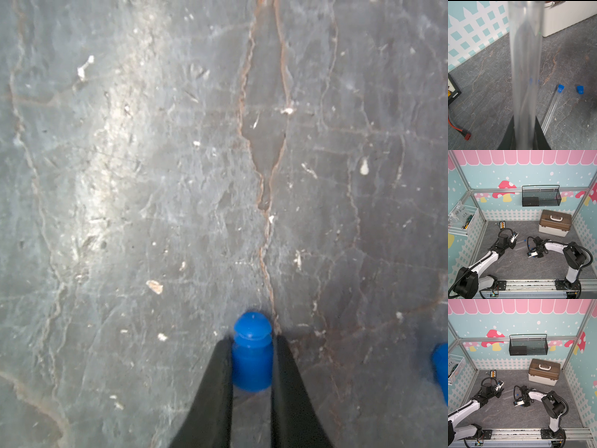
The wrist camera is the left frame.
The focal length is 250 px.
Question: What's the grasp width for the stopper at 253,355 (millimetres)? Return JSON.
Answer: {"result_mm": 15}

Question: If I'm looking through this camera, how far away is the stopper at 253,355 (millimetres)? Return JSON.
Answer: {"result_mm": 89}

